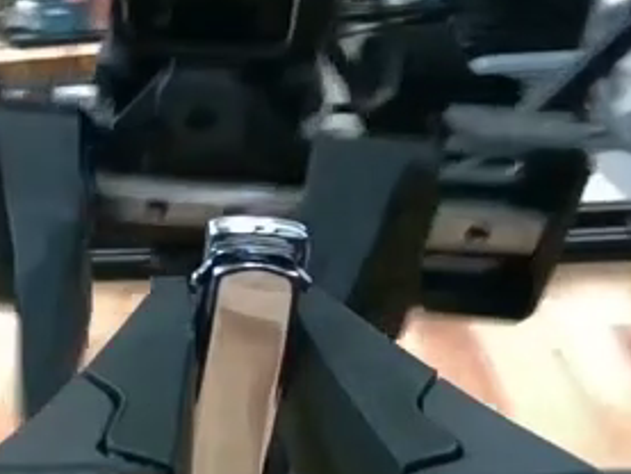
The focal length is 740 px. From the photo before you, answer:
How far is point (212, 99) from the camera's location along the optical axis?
18.5 centimetres

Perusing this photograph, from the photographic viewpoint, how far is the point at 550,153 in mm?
182

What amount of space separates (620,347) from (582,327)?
0.098 ft

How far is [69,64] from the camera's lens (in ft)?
5.26

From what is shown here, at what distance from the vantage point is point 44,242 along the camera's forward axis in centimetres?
14.6

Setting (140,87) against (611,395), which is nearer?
(140,87)

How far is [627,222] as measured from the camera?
0.67 meters

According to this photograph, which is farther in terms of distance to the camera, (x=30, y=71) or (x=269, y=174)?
(x=30, y=71)

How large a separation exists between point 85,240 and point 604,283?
536 millimetres

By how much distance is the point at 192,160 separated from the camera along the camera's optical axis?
0.19 m

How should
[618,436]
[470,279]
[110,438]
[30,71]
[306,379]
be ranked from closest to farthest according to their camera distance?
[110,438], [306,379], [470,279], [618,436], [30,71]

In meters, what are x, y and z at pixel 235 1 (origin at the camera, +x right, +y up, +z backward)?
(-0.020, 0.058, -0.178)

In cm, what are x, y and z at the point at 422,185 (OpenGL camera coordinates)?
(2.3, 1.1, -16.9)

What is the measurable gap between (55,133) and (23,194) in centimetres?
1.7

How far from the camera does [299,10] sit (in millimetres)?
182

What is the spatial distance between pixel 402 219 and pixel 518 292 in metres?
0.06

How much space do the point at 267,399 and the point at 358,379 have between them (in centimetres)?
2.2

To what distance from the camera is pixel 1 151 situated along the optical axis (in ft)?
0.51

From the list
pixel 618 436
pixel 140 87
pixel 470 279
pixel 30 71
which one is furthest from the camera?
pixel 30 71

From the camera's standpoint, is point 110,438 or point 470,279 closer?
point 110,438

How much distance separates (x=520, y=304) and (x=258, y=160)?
79mm

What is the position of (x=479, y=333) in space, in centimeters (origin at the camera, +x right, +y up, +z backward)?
(11.2, -6.7, -55.4)

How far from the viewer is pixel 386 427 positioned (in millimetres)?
69
